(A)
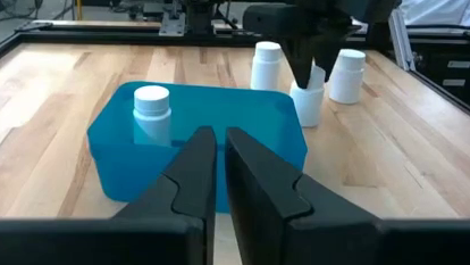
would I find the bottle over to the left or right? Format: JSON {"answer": "left"}
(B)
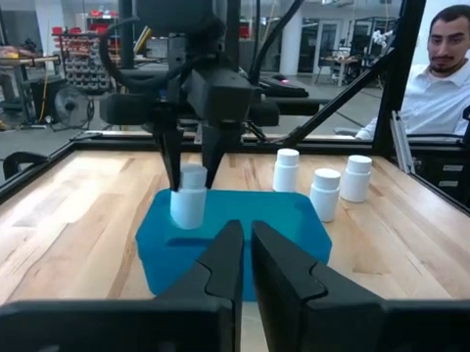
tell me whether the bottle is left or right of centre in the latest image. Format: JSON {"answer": "right"}
